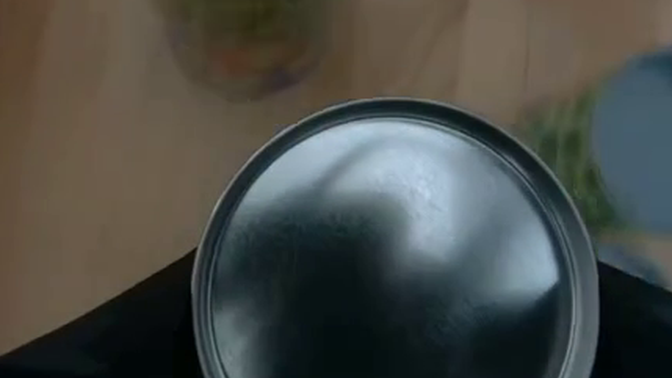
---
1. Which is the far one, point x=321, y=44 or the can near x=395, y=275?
point x=321, y=44
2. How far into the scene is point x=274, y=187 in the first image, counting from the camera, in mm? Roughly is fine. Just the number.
88
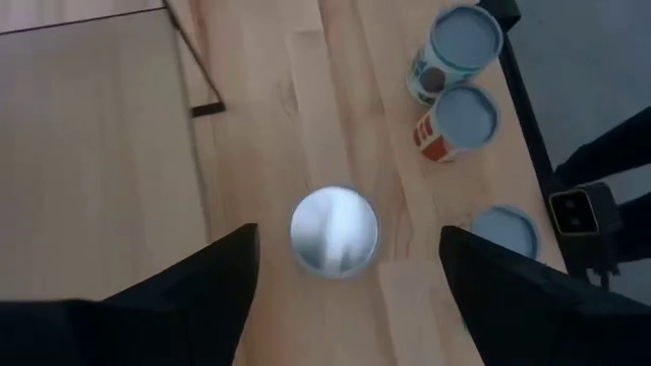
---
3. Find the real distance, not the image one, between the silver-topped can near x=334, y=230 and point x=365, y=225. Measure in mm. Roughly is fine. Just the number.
24
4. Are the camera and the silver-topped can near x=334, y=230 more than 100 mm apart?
yes
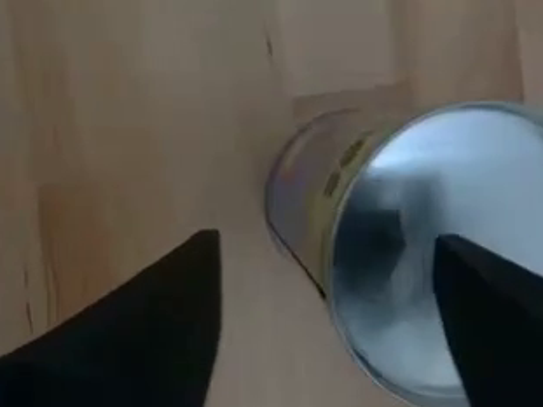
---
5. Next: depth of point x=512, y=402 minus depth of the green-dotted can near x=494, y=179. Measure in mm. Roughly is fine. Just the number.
-31
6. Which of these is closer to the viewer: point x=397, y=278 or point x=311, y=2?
point x=397, y=278
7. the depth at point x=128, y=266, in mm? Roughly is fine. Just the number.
201
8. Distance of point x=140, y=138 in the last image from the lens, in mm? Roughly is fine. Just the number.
195
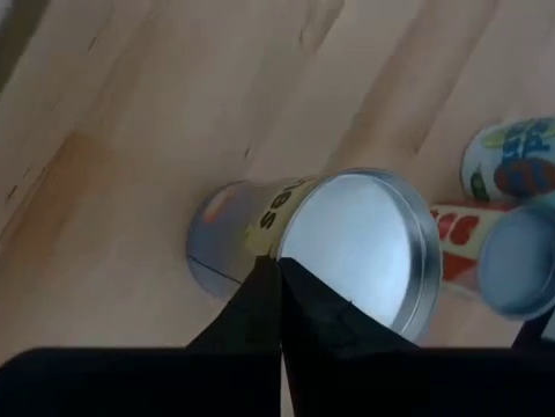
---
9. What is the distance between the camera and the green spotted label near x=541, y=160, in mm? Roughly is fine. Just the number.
212
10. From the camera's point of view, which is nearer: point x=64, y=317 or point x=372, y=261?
point x=372, y=261
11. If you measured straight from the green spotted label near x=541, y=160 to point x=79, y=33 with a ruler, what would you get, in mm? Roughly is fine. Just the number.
254
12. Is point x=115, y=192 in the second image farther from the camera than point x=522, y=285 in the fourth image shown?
no
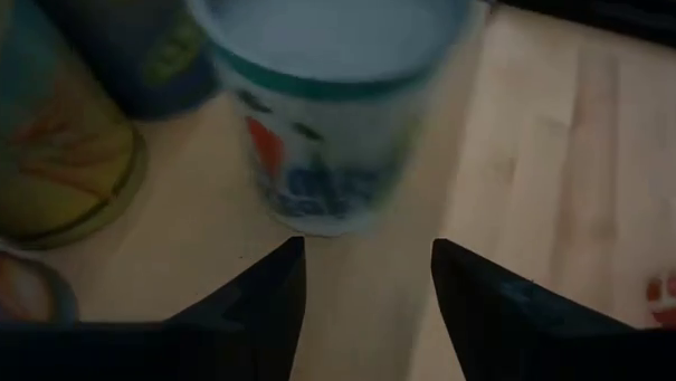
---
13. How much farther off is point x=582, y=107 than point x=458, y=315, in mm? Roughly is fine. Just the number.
279
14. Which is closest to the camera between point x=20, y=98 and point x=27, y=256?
point x=20, y=98
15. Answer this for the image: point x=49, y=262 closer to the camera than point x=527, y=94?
yes
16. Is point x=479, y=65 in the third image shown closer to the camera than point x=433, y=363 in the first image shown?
no
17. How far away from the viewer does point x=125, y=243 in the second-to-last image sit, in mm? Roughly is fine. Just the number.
200
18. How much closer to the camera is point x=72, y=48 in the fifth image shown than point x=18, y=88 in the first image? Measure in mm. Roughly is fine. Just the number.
72
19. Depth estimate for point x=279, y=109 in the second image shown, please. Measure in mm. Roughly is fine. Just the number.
351
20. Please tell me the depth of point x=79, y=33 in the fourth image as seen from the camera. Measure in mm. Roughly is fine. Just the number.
184
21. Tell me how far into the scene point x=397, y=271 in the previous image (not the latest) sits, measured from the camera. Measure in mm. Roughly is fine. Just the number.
143
